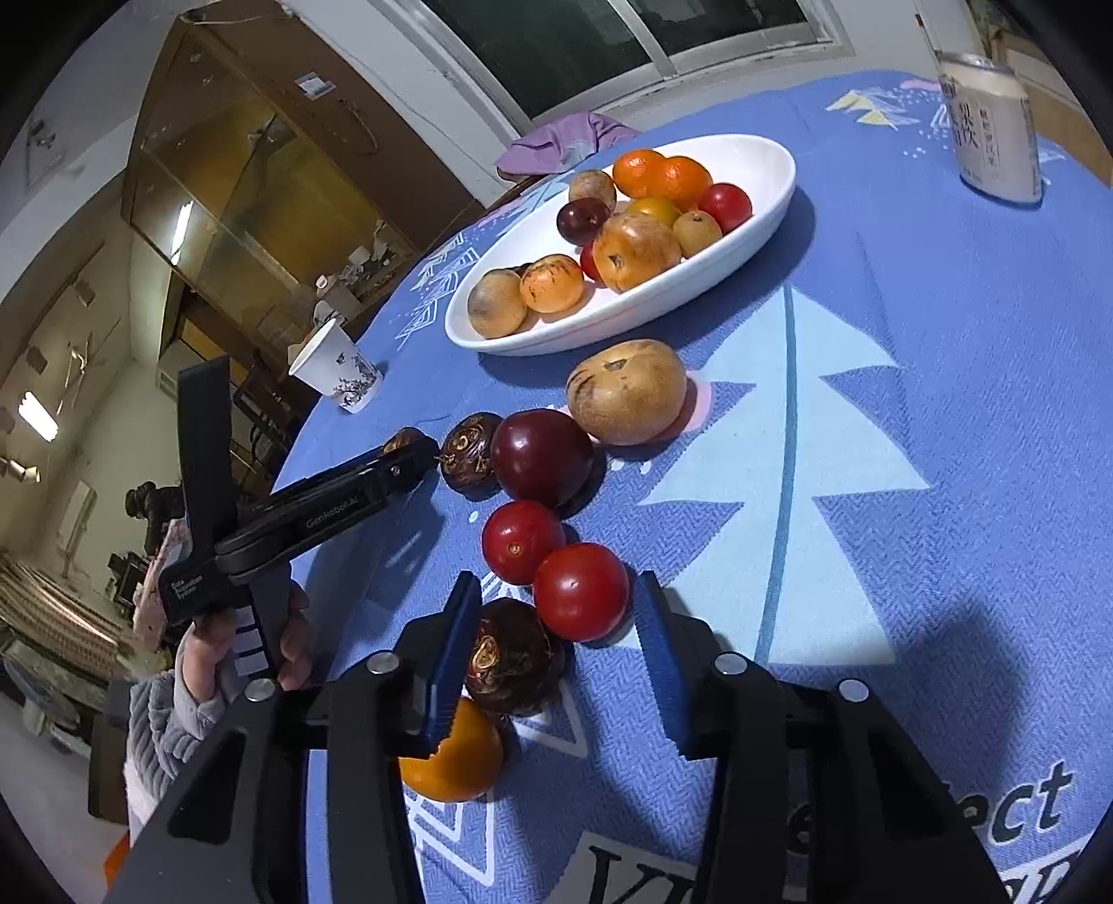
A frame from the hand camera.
What would you say the width of the brown fruit at [627, 390] is?
[1] 8.0 centimetres
[2] 1.4 centimetres
[3] 4.5 centimetres
[4] 2.5 centimetres
Answer:
3
What distance is there between the brown fruit at [627, 390] and the white plate at [751, 161]?
[1] 39.1 centimetres
[2] 128.6 centimetres
[3] 70.9 centimetres
[4] 21.6 centimetres
Answer:
4
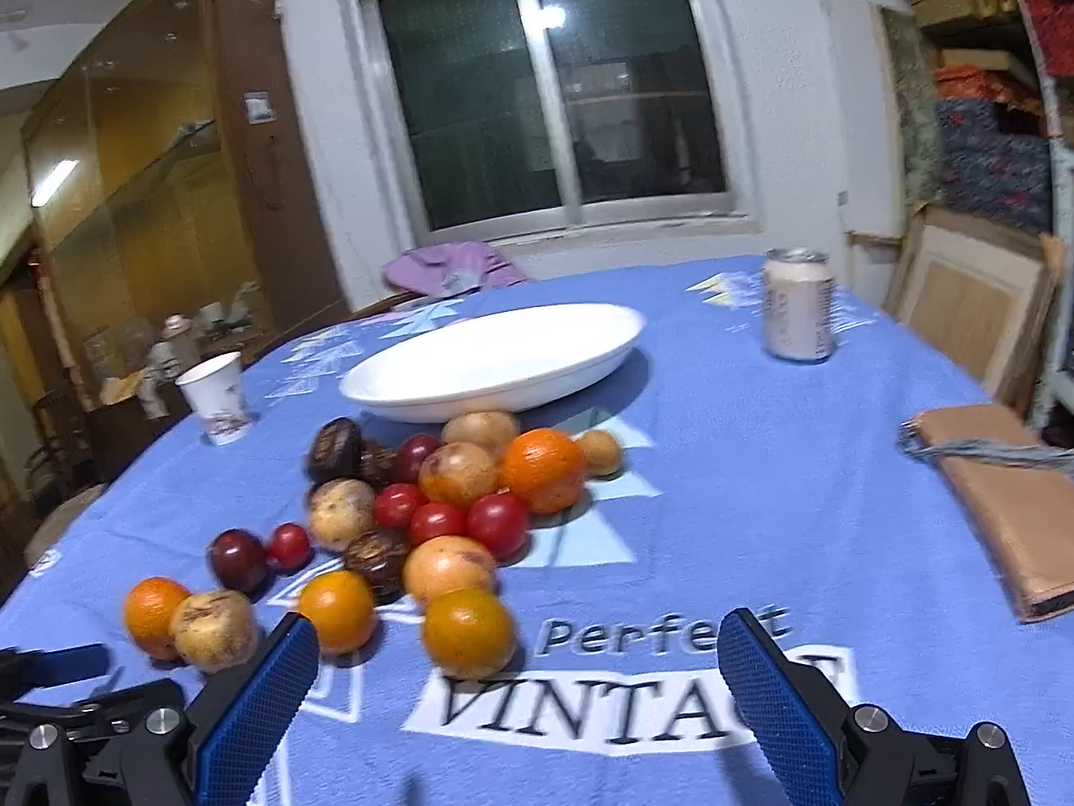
What would you say the width of the small orange fruit at [542, 466] is?
[1] 4.5 centimetres
[2] 2.2 centimetres
Answer:
1
What distance is there between the drink can at [798, 280] and the white dish at [528, 356]?
[1] 13.3 centimetres
[2] 25.4 centimetres
[3] 7.0 centimetres
[4] 3.7 centimetres
Answer:
2
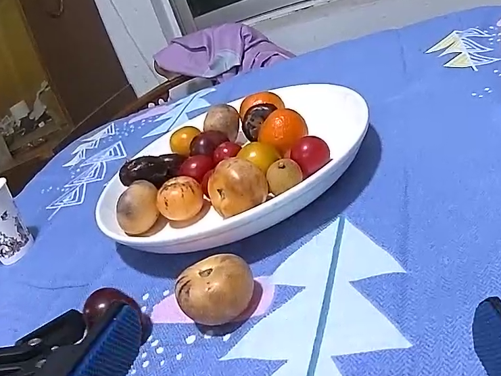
What would you say the width of the speckled tan round fruit at [213, 290] is?
[1] 8.6 centimetres
[2] 4.5 centimetres
Answer:
2
What distance is there between the speckled tan round fruit at [213, 290] and the white oval fruit-filled plate at [337, 116]?
[1] 21.9 centimetres
[2] 40.6 centimetres
Answer:
1
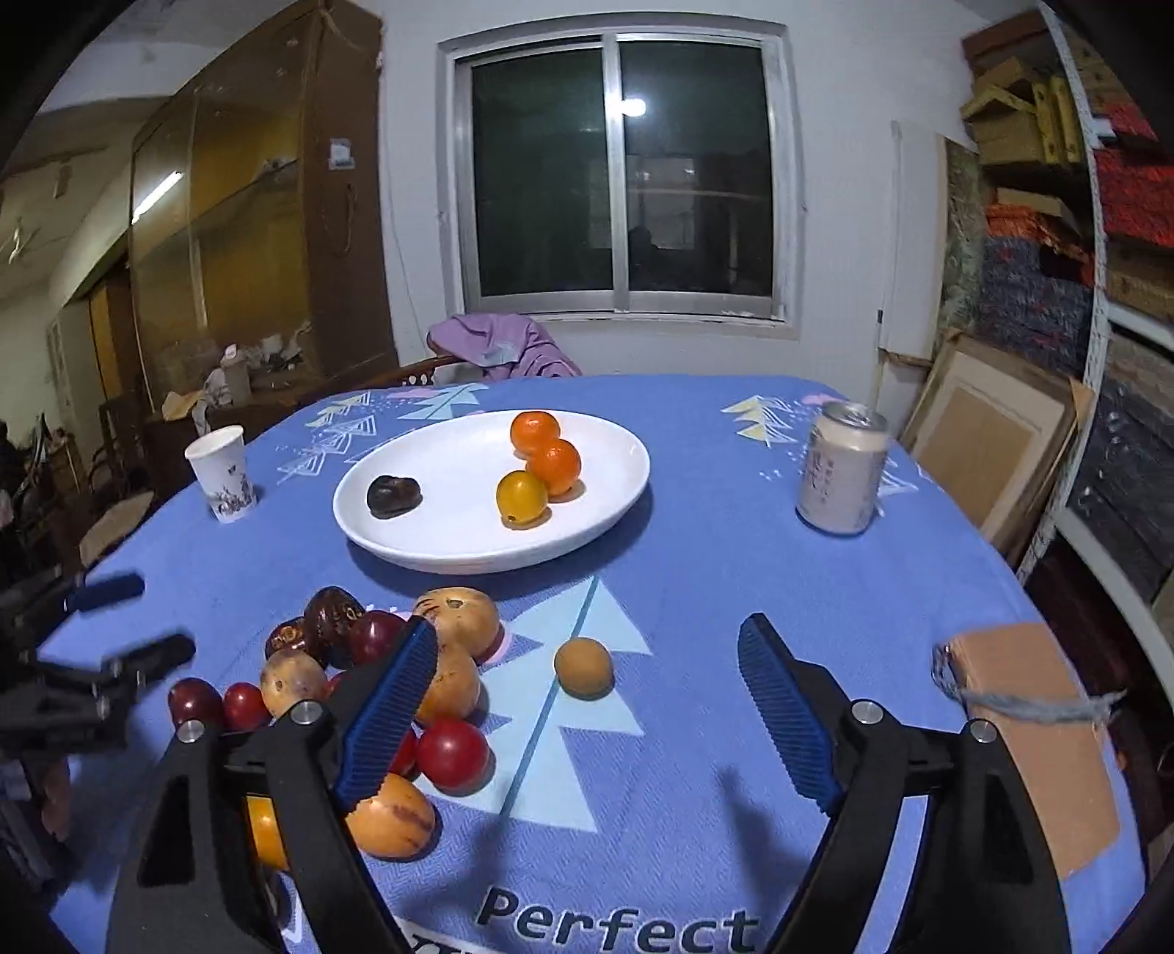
What would you say the width of the small round tan fruit at [585, 671] is?
[1] 1.6 centimetres
[2] 2.7 centimetres
Answer:
2
What distance is there between the white oval plate at [458, 459] and the small round tan fruit at [585, 671]?
[1] 20.7 centimetres
[2] 29.2 centimetres
Answer:
2
